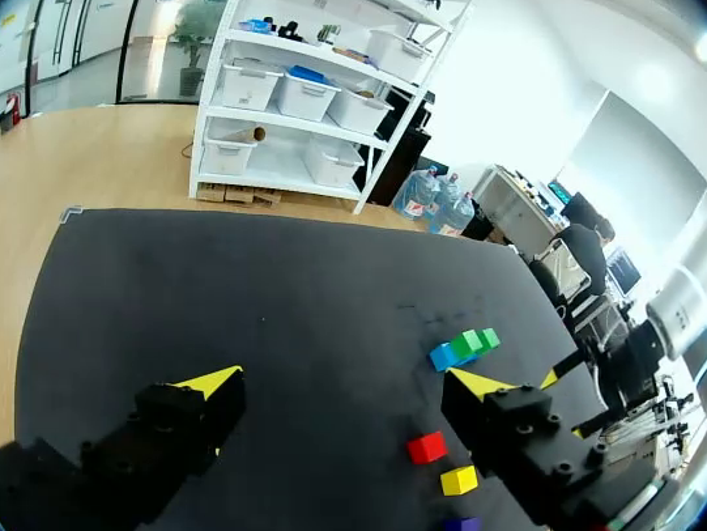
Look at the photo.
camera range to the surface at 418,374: 0.34 meters.
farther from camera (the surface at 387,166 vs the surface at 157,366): The surface at 387,166.
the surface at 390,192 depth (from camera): 2.06 meters.
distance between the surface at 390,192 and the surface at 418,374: 1.87 meters.
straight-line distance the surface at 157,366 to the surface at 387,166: 1.90 meters.
